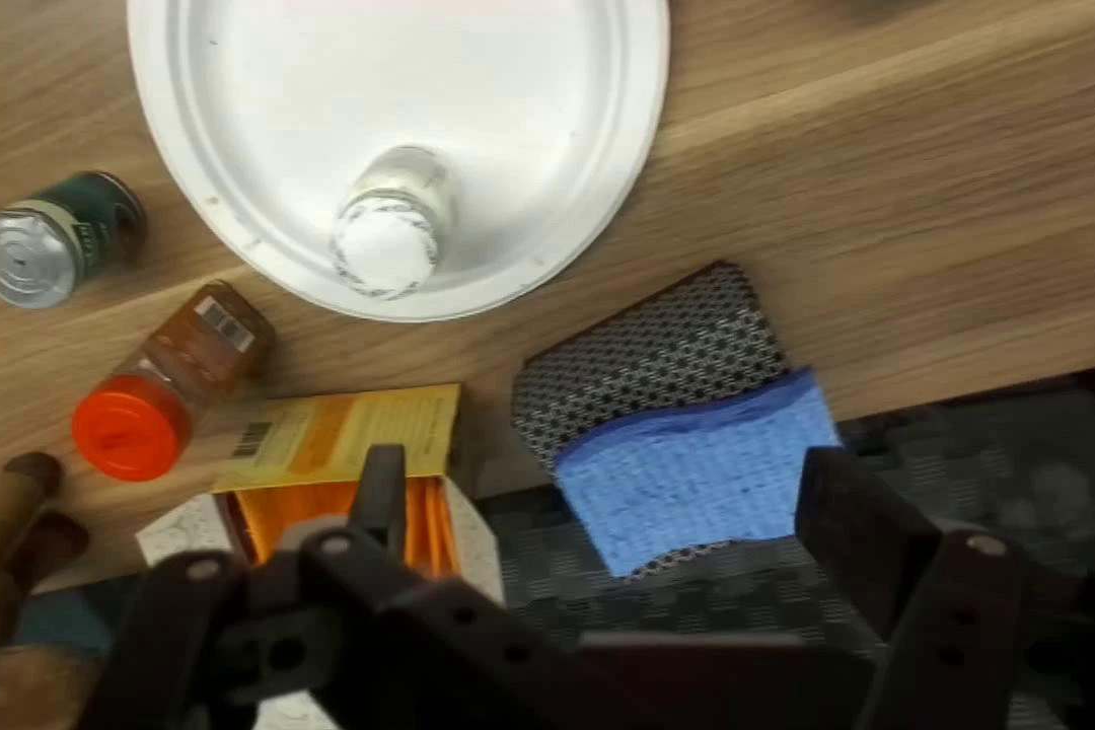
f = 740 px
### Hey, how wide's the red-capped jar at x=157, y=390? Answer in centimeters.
3.8 centimeters.

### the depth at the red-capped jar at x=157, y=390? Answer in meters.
0.297 meters.

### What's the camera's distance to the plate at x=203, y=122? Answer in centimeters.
32.4 centimeters.

